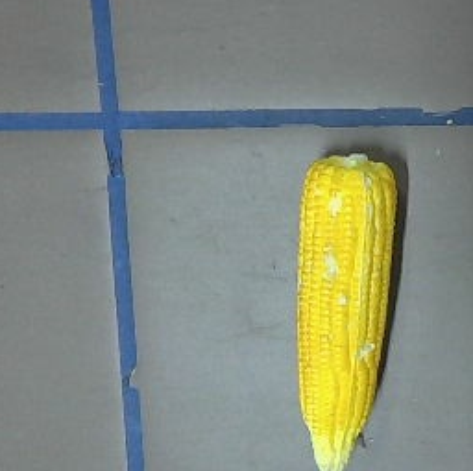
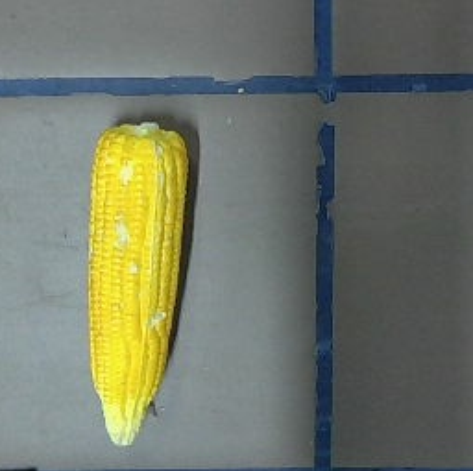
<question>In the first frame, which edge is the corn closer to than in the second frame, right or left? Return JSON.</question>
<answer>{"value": "right"}</answer>
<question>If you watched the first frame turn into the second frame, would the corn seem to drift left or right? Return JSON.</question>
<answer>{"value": "left"}</answer>
